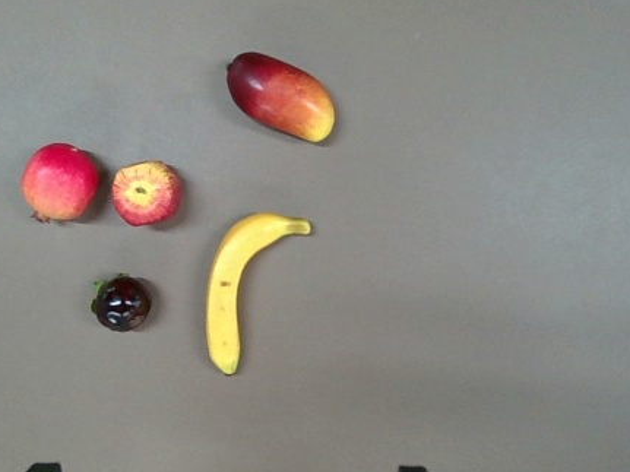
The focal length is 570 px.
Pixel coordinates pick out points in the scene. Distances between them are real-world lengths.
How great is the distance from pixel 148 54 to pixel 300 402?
42.3 cm

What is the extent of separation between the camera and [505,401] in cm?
65.7

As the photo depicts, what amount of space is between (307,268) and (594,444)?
392 mm

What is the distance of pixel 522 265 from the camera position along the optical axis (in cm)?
64.9

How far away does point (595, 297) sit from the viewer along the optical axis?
0.656 meters

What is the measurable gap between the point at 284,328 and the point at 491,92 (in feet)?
1.116

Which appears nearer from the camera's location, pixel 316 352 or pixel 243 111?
pixel 243 111

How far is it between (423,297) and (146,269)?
31.3cm

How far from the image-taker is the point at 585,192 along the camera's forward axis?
0.649 metres

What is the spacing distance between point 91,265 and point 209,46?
0.901 feet

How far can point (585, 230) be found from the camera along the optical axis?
25.63 inches

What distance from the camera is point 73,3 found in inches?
23.84

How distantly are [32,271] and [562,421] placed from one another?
24.90 inches

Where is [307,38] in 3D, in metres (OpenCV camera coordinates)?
(-0.009, -0.209, 0.622)

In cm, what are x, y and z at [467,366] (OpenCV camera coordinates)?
(17.2, 14.9, 65.3)

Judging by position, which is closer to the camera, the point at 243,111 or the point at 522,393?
the point at 243,111

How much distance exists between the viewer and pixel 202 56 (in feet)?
2.025

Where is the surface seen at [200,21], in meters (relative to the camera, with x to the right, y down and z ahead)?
(-0.123, -0.229, 0.615)

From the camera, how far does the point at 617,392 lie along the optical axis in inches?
26.13

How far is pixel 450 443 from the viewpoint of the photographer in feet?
2.156
